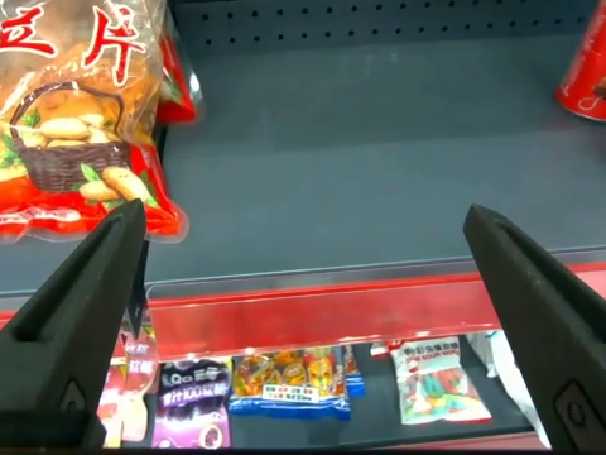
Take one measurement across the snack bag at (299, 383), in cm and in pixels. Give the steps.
Real size: about 14.5 cm
Opposite edges: (234, 383), (344, 383)
Apparent size = 344 - 234 = 110 px
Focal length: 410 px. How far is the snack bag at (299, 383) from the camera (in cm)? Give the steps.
Distance = focal length * real size / apparent size = 410 * 14.5 / 110 = 54.0 cm
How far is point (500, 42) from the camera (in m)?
0.42
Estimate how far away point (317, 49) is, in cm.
41.6
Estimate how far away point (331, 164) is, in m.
0.30
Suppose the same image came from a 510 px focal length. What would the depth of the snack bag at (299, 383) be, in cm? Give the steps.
Distance = focal length * real size / apparent size = 510 * 14.5 / 110 = 67.2 cm
